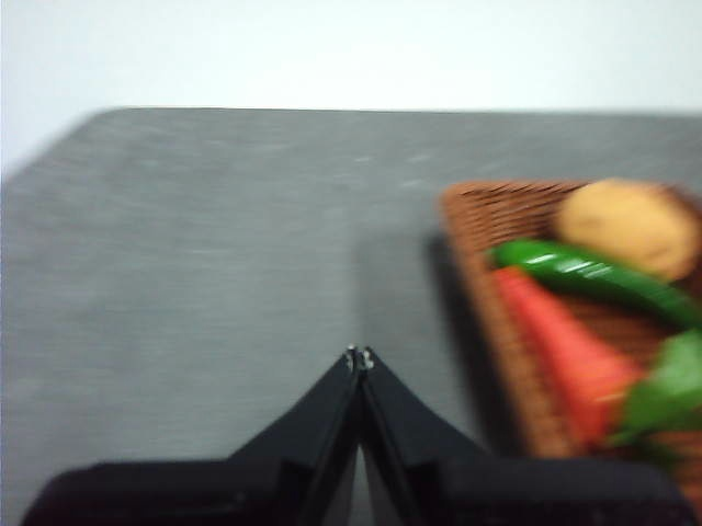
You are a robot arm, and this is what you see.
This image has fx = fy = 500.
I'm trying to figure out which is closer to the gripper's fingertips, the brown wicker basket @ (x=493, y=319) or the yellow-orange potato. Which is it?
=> the brown wicker basket
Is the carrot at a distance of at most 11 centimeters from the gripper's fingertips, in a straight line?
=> nope
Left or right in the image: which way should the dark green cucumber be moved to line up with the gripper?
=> left
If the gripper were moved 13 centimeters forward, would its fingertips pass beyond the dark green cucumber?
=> nope
